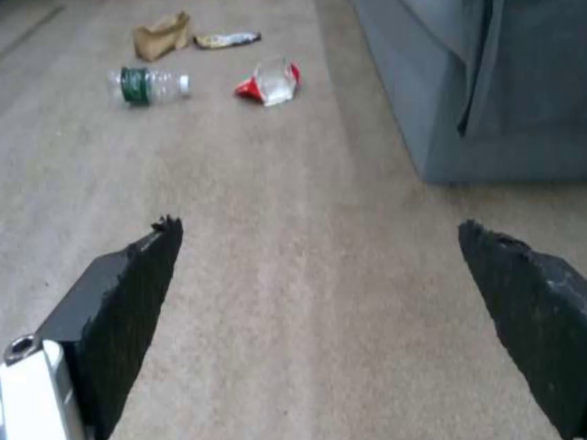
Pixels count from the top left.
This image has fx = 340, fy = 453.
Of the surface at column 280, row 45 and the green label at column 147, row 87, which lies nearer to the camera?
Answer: green label at column 147, row 87
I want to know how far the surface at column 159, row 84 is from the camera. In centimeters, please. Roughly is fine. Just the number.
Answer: 80
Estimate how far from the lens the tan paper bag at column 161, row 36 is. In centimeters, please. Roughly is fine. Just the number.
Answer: 99
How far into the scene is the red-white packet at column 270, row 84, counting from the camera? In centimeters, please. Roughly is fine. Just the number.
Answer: 79
